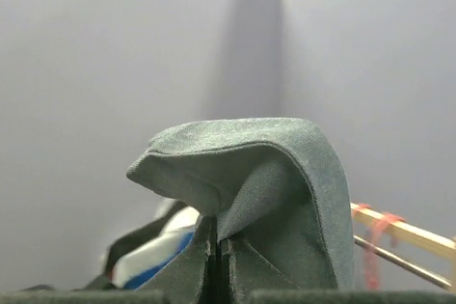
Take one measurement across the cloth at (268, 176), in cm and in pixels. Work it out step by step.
Real span ≈ 4.1 cm
Opposite edges: (238, 232), (301, 119)
Apparent span = √((301 − 238)² + (232 − 119)²) = 129 px
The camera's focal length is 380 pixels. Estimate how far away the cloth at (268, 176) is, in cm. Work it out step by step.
Distance = focal length × real span ÷ apparent span = 380 × 4.1 ÷ 129 = 12.1 cm
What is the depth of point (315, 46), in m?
0.814
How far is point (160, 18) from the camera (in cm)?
80.1
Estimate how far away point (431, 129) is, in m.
0.601
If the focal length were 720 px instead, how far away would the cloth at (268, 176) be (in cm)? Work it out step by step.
Distance = focal length × real span ÷ apparent span = 720 × 4.1 ÷ 129 = 22.9 cm
